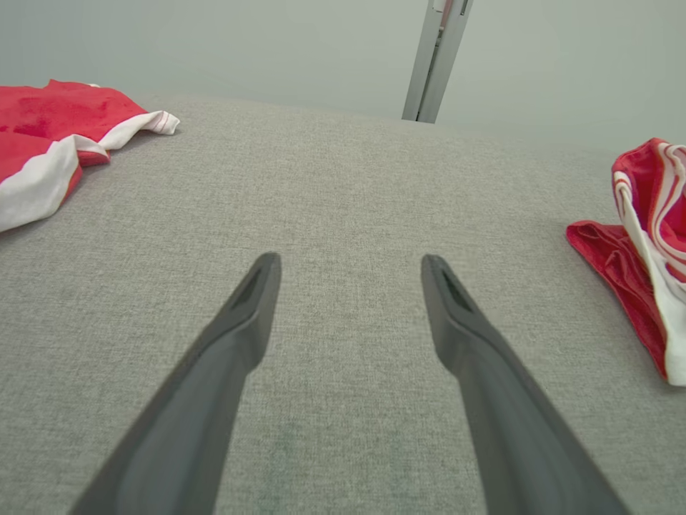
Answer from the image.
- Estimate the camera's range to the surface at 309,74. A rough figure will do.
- approx. 68 cm
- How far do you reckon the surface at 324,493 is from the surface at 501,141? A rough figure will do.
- approx. 41 cm
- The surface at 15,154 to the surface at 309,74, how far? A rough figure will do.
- approx. 56 cm
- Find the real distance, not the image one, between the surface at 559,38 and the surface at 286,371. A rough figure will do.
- approx. 80 cm
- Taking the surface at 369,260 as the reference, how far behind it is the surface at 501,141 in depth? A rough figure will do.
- approx. 19 cm
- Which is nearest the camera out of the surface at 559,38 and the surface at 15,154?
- the surface at 15,154
